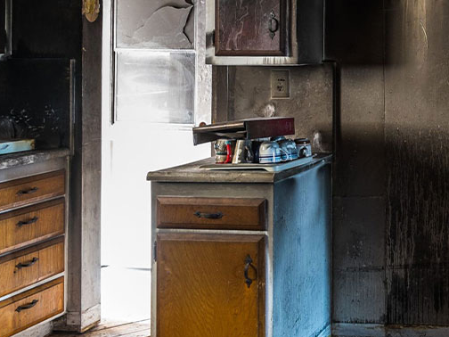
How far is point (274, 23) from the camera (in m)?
3.781
